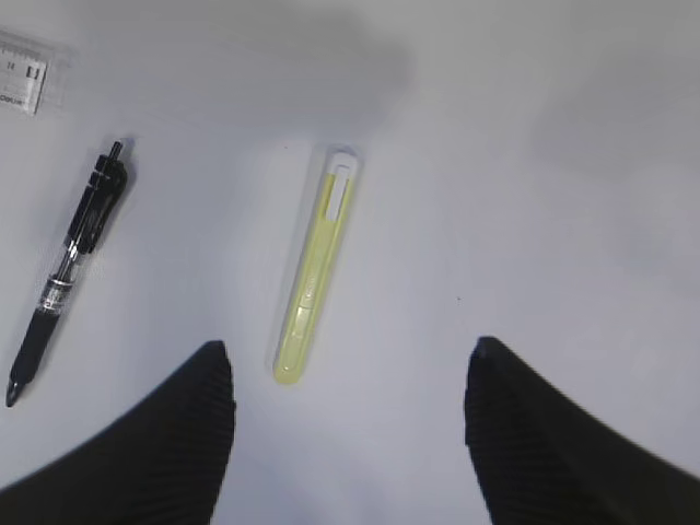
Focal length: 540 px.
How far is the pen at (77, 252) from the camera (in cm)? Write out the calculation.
True span ≈ 14.3 cm
Opposite edges: (14, 403), (123, 145)
Apparent span = sqrt((123 - 14)^2 + (403 - 145)^2) = 280 px
Depth = focal length * true span / apparent span = 540 * 14.3 / 280 = 27.6 cm
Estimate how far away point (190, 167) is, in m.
0.275
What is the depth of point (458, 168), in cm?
28.8
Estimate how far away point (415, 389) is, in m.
0.304
